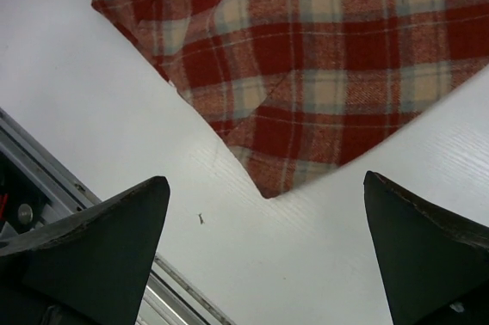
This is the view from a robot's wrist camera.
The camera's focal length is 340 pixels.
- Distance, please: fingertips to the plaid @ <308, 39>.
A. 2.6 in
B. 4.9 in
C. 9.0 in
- C. 9.0 in
